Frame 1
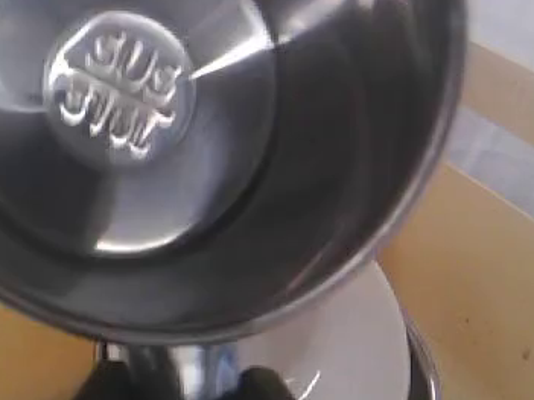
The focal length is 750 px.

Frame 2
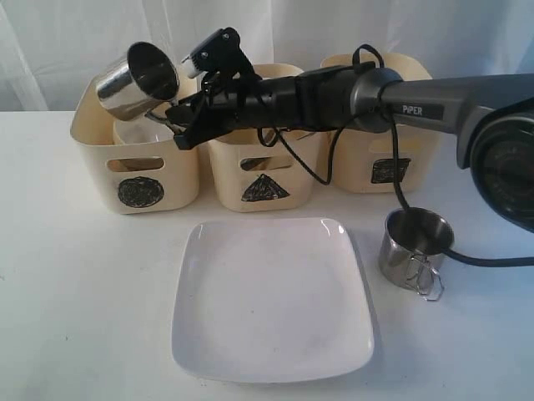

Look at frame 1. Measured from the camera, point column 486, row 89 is 32.0 centimetres away.
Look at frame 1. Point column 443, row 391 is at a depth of 33.4 centimetres.
